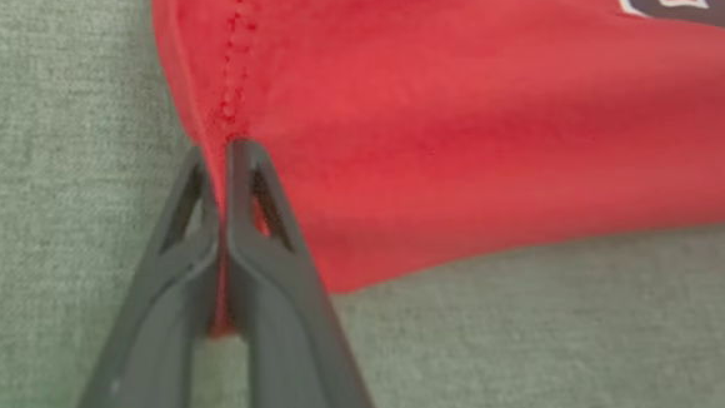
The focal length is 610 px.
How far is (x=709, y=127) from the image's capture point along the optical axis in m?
0.19

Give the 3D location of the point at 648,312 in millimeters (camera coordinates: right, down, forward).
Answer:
(63, 24, 157)

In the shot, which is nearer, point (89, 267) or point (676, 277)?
point (89, 267)

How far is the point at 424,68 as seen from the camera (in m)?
0.15

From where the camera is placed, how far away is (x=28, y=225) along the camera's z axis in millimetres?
102

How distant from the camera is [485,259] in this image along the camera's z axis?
0.483 feet

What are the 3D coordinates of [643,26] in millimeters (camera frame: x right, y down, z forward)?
(80, -52, 192)

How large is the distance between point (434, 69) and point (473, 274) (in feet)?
0.16

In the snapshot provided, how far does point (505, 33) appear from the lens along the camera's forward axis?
0.540 ft

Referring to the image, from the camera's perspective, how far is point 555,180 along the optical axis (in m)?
0.16

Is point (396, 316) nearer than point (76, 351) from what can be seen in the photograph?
No

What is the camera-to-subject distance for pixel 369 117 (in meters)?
0.14

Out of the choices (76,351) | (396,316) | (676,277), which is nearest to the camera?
(76,351)

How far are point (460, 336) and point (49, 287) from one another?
0.08 m

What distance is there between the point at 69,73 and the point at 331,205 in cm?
6.2

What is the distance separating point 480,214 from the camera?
0.14m

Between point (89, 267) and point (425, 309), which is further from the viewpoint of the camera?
point (425, 309)

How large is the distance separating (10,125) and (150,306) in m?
0.06

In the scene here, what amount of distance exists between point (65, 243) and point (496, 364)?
89 millimetres

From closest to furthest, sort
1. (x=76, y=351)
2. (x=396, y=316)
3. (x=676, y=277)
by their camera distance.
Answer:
(x=76, y=351) → (x=396, y=316) → (x=676, y=277)

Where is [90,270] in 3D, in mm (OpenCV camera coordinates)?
(-49, 13, 104)

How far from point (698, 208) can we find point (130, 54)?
0.15 metres

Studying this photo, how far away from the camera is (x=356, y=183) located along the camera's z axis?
13.4 cm
